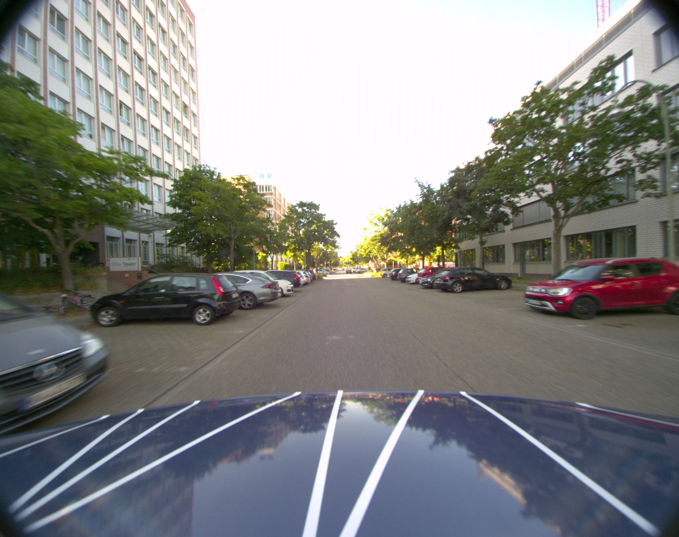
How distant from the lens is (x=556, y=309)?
21.7 ft

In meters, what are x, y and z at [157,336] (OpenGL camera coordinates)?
(-4.75, -1.67, -6.16)

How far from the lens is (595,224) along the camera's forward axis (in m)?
16.5

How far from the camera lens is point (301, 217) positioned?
32032mm

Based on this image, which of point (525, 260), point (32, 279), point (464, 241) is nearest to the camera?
point (32, 279)

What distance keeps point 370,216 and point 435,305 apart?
35.8 metres

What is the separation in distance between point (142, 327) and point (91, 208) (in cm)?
587

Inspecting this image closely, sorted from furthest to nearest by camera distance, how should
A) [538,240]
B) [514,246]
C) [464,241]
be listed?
1. [464,241]
2. [514,246]
3. [538,240]

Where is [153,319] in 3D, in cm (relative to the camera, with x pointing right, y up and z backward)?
(-511, -132, -651)

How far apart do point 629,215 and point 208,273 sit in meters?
33.9

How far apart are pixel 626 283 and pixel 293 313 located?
32.9 feet

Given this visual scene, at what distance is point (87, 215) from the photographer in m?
8.64

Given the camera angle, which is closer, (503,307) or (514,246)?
(503,307)

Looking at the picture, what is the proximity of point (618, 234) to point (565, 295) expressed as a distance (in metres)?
15.4

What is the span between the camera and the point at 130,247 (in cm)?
2422

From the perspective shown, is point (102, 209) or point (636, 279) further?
point (102, 209)

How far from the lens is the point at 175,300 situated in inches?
257

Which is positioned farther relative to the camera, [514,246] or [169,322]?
[514,246]

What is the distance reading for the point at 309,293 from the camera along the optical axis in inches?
657

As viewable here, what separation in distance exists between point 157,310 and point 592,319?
459 inches

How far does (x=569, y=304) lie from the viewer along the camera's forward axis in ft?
20.9

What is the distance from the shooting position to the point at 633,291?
6.29 m

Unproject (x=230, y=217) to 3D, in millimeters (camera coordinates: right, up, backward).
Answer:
(-9687, 4657, -20870)
